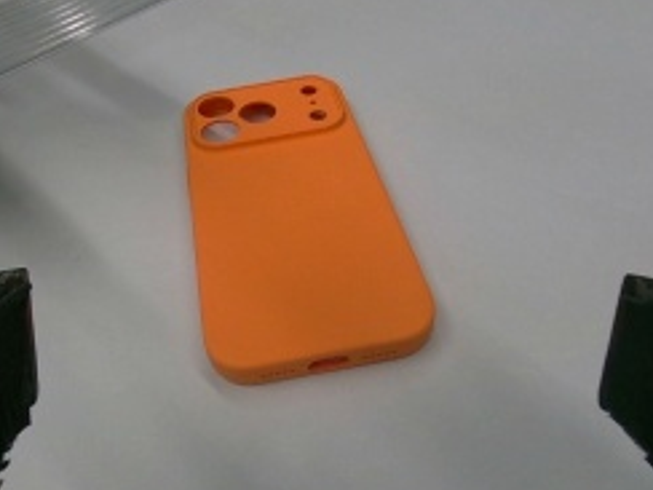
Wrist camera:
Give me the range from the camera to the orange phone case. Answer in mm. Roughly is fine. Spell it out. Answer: One hundred ninety millimetres
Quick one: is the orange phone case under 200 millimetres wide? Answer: Yes
